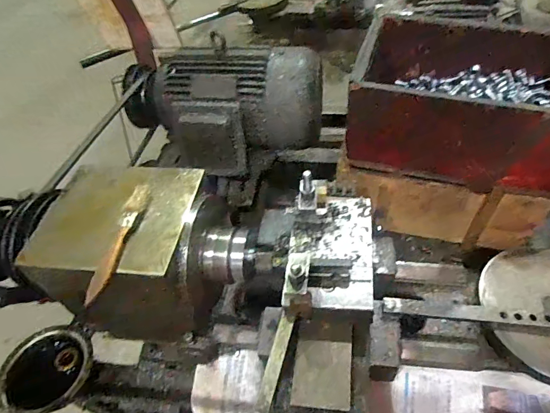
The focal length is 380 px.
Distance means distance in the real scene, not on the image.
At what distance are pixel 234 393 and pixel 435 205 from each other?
455 mm

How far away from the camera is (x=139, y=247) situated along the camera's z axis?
0.436 metres

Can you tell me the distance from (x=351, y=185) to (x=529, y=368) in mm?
343

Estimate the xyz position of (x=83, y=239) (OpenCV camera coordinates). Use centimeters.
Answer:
(-25.0, 4.3, 52.1)

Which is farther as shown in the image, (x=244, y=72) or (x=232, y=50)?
(x=232, y=50)

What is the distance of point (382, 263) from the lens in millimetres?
557

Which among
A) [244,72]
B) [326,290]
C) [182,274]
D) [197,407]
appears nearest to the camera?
[182,274]

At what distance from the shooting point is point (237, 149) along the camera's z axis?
0.690 meters

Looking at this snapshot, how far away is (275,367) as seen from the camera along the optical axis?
44.7cm

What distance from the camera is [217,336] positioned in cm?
53.7

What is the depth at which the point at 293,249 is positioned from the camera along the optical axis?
20.50 inches

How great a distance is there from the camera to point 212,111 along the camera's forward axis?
2.085ft

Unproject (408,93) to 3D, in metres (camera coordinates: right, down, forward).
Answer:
(0.191, -0.161, 0.524)

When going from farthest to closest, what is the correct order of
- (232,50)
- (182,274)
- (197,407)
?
(232,50) → (197,407) → (182,274)

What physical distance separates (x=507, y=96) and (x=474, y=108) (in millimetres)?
172

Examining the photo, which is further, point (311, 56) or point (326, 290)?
point (311, 56)

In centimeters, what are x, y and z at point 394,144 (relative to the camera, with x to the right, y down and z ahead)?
(19.4, -9.9, 59.7)

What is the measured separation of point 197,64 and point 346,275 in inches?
18.37

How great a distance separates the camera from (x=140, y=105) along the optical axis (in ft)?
2.499

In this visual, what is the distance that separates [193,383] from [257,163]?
402 mm

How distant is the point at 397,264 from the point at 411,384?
175 millimetres

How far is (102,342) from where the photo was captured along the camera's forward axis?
2.073ft

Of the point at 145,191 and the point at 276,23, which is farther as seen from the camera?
the point at 276,23
